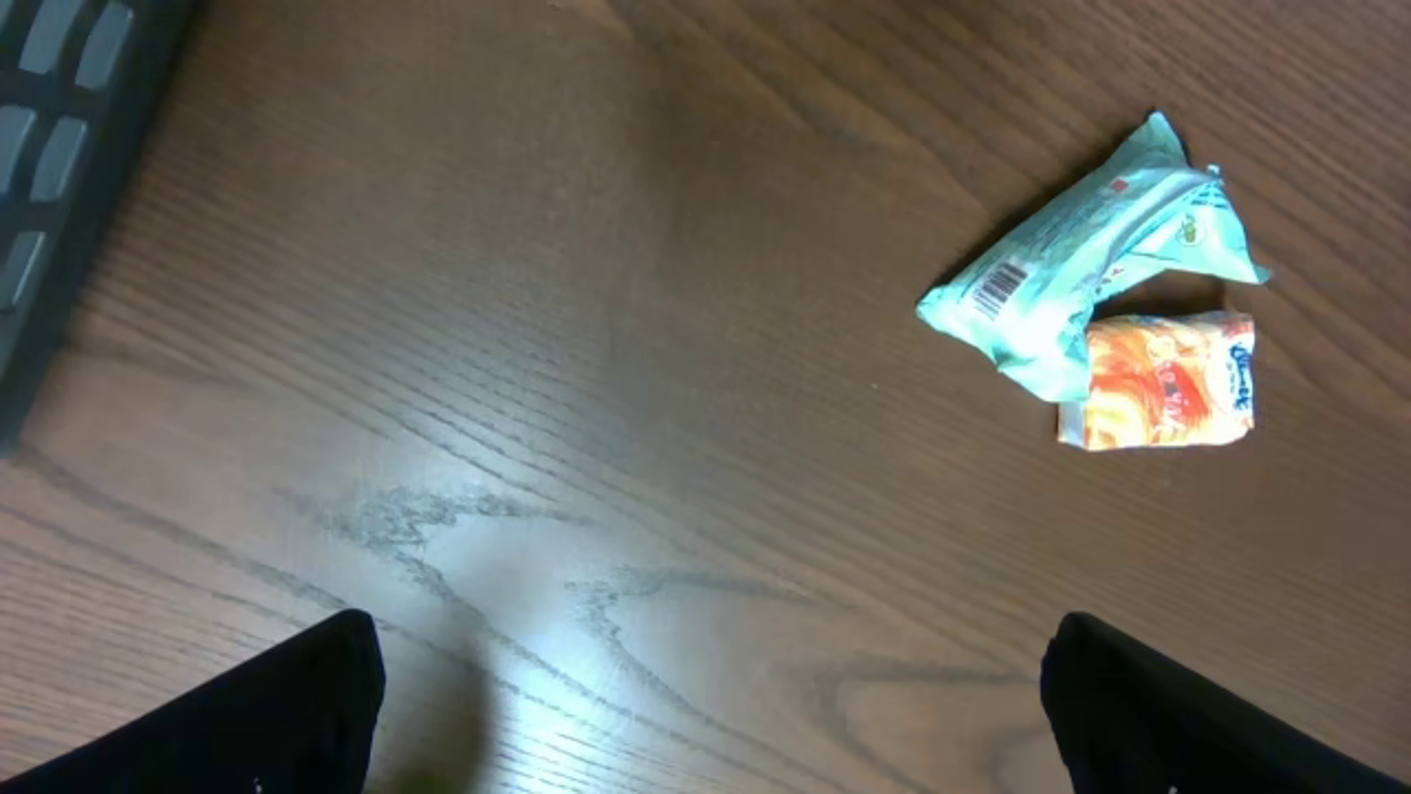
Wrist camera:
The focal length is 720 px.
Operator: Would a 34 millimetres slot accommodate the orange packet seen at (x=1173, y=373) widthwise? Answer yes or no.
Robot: No
